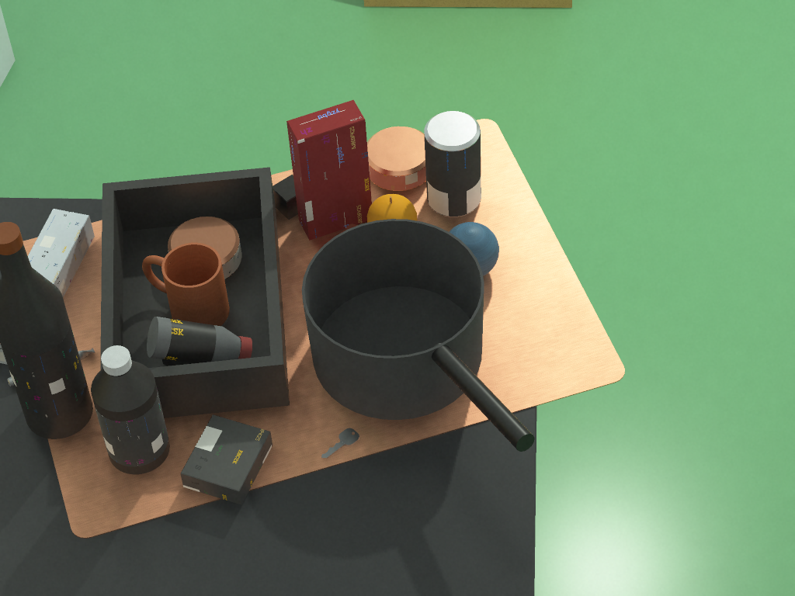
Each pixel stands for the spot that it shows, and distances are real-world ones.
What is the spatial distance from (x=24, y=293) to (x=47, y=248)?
0.299 meters

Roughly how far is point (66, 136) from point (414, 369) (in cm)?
168.6

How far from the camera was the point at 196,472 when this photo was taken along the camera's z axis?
6.598 feet

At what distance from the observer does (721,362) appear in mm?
3113

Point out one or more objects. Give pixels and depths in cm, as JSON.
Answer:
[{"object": "key", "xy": [344, 441], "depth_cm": 205.9}]

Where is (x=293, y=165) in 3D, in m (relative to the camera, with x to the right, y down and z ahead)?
(-0.121, -0.155, 2.193)

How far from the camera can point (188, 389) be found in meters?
2.058

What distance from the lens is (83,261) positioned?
225.0 centimetres

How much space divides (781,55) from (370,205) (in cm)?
157.3

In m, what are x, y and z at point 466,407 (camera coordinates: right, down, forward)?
(0.077, 0.122, 2.085)

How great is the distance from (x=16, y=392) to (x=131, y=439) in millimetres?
152

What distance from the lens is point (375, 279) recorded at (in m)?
2.184

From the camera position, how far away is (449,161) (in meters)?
2.191

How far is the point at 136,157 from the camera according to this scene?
347.8 centimetres

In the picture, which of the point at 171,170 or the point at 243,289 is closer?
the point at 243,289

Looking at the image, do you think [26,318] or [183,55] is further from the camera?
[183,55]

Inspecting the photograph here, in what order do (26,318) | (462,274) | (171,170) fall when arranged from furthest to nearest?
(171,170), (462,274), (26,318)

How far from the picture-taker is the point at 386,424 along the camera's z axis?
6.810 feet
